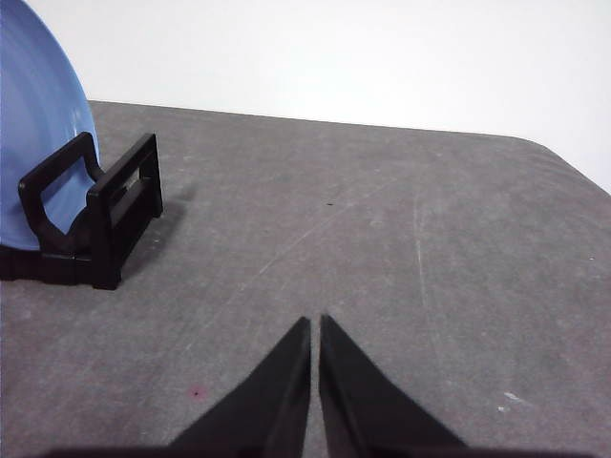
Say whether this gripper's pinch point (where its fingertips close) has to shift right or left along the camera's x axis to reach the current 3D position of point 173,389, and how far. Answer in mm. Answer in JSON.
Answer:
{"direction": "left", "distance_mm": 81}

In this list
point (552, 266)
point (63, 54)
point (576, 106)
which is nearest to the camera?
point (63, 54)

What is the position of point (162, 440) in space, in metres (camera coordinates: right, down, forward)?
(-0.077, 0.109, 0.222)

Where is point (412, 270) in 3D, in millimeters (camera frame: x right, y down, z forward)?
(87, 37, 375)

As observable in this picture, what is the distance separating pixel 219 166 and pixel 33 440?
0.352 m

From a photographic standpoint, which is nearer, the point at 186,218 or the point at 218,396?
the point at 218,396

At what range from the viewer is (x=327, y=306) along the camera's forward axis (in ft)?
1.059

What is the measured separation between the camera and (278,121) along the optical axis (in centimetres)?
68.7

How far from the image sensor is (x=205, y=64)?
663 millimetres

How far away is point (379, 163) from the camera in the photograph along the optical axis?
1.900ft

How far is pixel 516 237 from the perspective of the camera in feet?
1.460

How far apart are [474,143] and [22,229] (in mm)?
623

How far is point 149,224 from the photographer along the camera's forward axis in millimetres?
393

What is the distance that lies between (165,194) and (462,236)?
30.6 cm

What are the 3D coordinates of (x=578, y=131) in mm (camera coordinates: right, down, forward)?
(455, -166, 744)

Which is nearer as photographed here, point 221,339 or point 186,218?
point 221,339

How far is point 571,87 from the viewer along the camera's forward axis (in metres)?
0.703

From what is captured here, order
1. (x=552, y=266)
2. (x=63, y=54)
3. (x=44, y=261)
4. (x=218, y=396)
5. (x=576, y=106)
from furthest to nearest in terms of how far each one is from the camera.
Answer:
(x=576, y=106), (x=552, y=266), (x=63, y=54), (x=44, y=261), (x=218, y=396)

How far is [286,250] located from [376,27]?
43.2 cm

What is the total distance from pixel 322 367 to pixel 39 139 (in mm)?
359

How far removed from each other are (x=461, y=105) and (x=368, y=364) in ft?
2.304

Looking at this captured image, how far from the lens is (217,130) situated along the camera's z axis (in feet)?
2.040

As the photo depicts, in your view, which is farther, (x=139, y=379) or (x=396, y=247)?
(x=396, y=247)

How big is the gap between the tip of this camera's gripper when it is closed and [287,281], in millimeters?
222

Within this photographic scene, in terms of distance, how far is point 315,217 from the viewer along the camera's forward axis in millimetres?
437

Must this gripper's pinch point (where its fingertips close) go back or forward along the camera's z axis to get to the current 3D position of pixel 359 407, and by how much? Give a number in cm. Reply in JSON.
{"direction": "back", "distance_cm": 4.7}

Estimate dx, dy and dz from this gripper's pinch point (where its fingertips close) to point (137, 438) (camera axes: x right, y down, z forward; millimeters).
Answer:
(-91, 79, 99)
